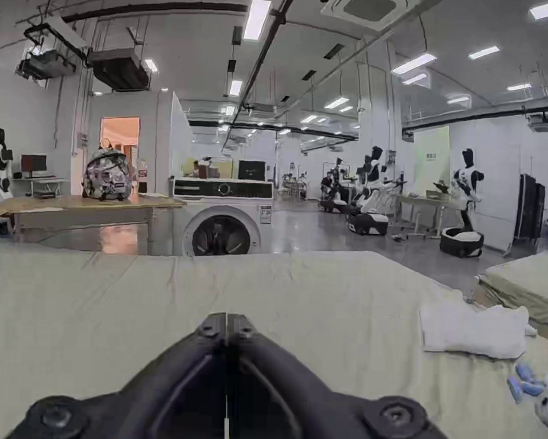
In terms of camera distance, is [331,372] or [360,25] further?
[360,25]

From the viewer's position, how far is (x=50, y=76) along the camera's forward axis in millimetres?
3519

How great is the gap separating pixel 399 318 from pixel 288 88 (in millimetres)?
9225

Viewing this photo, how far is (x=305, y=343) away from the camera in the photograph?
1.454ft

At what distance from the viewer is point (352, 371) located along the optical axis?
36.4 centimetres

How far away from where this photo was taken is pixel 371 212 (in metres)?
4.28

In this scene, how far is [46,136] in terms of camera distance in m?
3.88

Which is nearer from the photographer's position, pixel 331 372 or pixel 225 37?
pixel 331 372

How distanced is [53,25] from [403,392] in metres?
5.11

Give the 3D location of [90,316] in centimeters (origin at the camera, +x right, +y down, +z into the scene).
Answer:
(-37.7, 21.6, 39.4)

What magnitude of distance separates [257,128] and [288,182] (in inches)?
80.35

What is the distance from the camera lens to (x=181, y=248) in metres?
1.37

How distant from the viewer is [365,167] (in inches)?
176.79

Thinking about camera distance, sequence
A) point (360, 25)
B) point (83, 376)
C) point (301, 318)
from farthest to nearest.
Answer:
point (360, 25) → point (301, 318) → point (83, 376)

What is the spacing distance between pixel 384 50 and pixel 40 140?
9625 mm

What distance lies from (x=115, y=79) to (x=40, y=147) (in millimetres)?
2474

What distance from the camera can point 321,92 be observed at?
26.385 feet

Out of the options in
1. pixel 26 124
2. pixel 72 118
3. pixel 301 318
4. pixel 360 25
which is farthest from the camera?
pixel 360 25

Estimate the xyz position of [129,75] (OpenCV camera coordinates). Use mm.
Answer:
(-3098, -3271, 4210)

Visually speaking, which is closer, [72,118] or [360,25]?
[72,118]

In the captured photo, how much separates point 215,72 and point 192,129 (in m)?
2.28

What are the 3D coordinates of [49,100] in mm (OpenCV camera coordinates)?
(-5397, -2961, 3777)

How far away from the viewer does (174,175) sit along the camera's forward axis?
625.1 centimetres
